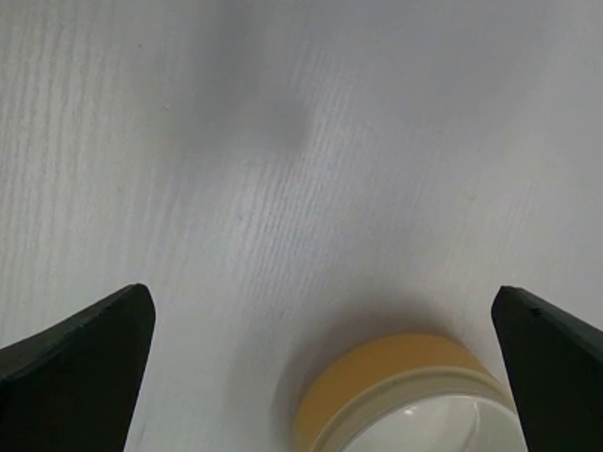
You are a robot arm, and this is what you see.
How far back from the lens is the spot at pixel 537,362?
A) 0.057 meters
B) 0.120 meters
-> B)
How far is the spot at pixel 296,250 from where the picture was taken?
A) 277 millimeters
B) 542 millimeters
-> A)
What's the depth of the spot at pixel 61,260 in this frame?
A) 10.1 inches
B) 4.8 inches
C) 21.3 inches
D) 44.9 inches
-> A)
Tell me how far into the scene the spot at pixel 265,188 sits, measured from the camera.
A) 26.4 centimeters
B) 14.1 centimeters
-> A)
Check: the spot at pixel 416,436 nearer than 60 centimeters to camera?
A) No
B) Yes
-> B)
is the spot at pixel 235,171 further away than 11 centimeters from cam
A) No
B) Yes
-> B)
